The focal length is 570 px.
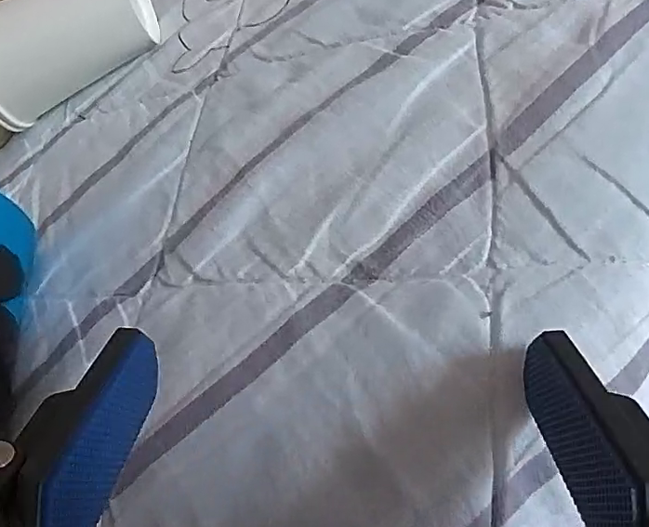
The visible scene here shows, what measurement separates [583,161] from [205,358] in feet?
0.377

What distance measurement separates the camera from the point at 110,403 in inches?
3.93

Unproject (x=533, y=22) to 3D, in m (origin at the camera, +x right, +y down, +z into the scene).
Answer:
(0.069, -0.078, 0.169)

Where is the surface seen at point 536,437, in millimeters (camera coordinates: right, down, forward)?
(46, 39, 117)

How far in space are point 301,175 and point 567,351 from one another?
100 millimetres

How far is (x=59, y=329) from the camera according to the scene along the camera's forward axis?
0.622 feet

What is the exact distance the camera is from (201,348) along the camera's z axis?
158mm

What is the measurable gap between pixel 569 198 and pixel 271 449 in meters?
0.096

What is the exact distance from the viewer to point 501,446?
4.61 inches

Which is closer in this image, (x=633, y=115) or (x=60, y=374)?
(x=633, y=115)

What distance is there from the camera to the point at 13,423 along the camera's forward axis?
6.98 inches

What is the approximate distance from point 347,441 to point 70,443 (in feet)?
0.216

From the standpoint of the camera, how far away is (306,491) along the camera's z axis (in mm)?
127

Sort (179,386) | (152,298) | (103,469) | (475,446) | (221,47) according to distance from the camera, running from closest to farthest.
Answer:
(103,469)
(475,446)
(179,386)
(152,298)
(221,47)

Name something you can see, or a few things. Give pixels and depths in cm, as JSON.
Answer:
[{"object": "folded striped quilt", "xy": [443, 158], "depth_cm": 15.7}]

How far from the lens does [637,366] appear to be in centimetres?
12.0

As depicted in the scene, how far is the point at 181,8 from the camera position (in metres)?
0.279
